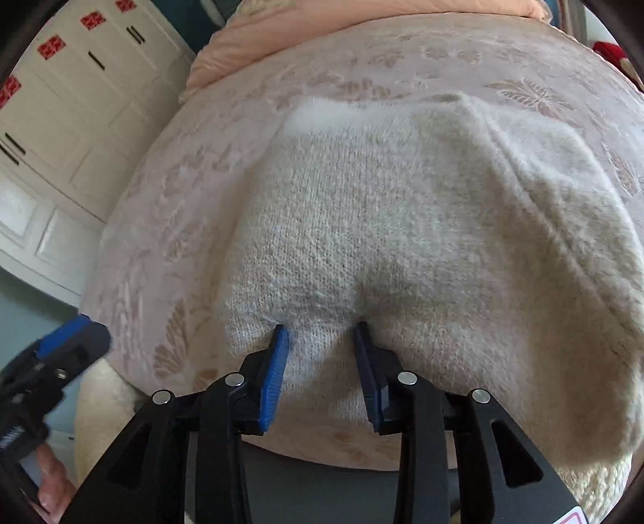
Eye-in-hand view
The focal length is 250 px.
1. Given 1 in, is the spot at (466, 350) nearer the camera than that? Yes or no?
No
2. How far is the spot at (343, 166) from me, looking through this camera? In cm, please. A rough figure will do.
13
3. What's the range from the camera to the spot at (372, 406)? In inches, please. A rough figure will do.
3
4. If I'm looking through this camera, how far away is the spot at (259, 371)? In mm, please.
82
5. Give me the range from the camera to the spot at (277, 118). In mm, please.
331
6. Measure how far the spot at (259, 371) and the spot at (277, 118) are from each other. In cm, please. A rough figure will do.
37
